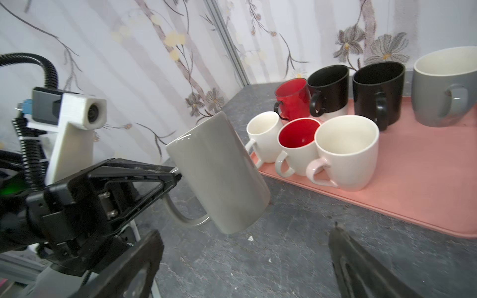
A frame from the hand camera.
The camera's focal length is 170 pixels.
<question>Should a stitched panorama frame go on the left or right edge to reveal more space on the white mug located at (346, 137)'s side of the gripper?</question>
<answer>right</answer>
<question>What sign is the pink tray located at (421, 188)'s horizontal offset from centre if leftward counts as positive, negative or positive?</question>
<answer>negative</answer>
